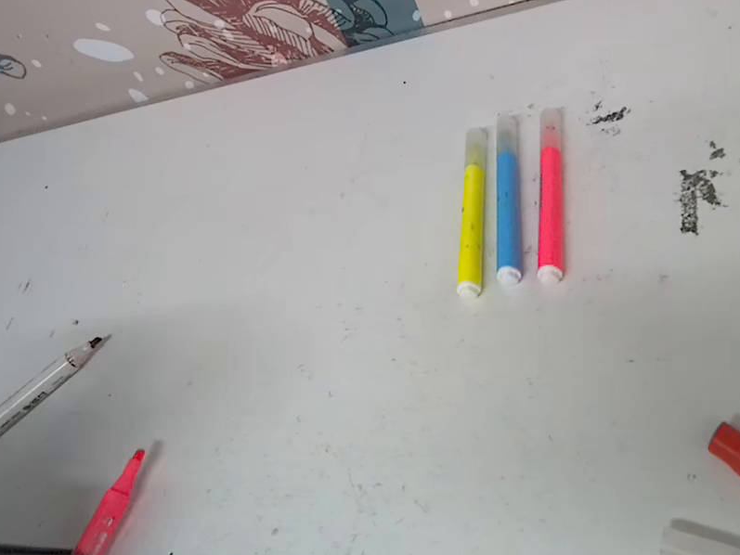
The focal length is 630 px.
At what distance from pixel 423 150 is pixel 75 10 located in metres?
0.445

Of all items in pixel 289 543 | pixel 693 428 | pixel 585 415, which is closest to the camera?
pixel 693 428

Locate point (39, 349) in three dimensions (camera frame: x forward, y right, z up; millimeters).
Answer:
(574, -268, -53)

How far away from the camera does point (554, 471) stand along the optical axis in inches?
12.59

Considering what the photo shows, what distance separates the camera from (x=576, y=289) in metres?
0.364

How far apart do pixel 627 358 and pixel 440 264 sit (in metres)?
0.140

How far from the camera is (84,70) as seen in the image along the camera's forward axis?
2.510 ft

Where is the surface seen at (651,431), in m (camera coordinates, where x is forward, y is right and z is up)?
(0.305, 0.144, -0.073)

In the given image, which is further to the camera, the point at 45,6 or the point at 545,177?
the point at 45,6

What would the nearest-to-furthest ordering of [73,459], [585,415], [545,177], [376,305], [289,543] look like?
[585,415] < [289,543] < [545,177] < [376,305] < [73,459]

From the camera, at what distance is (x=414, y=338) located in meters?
0.402

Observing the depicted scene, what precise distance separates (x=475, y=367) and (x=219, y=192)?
308 millimetres

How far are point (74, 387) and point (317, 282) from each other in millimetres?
210

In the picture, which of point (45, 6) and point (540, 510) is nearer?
point (540, 510)

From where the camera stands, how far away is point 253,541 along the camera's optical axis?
15.17 inches

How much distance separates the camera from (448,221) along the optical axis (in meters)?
0.437

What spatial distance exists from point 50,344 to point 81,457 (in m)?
0.126

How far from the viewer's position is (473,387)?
14.39 inches

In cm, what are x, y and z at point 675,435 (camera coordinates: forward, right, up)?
(29.9, 15.4, -7.4)

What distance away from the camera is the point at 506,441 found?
0.340 m

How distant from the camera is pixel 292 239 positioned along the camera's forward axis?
503 mm

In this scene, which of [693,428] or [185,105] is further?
[185,105]

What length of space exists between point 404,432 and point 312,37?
432 mm
